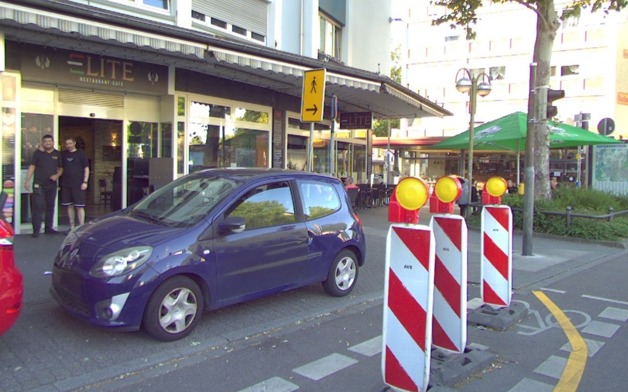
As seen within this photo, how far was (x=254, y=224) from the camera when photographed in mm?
5712

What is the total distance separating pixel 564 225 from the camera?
37.4 ft

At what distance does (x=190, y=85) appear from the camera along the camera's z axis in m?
10.9

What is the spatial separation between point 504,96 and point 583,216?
23462mm

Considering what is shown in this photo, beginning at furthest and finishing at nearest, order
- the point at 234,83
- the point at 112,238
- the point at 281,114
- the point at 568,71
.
the point at 568,71
the point at 281,114
the point at 234,83
the point at 112,238

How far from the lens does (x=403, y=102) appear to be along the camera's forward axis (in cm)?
1755

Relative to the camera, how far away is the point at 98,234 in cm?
435

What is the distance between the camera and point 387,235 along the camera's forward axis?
10.6 metres

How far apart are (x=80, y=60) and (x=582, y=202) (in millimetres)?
11814

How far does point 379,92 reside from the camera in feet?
49.8

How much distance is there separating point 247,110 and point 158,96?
278cm

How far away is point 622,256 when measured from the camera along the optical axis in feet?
30.2

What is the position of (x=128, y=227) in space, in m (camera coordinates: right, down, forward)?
(-1.74, 0.28, 4.44)

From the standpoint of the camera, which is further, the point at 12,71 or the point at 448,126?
the point at 448,126

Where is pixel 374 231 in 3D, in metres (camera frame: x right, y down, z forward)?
(1.33, 0.77, 11.21)

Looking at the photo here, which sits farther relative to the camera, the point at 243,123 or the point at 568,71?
the point at 568,71

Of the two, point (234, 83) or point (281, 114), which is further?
point (281, 114)

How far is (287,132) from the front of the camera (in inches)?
591

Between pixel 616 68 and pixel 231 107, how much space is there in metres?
27.2

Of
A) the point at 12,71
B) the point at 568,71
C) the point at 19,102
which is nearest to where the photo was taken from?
the point at 12,71

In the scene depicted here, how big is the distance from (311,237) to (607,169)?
1450cm

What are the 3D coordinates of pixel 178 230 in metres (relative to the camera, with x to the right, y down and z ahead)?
(-1.22, 0.30, 4.29)

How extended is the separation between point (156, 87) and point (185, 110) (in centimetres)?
82
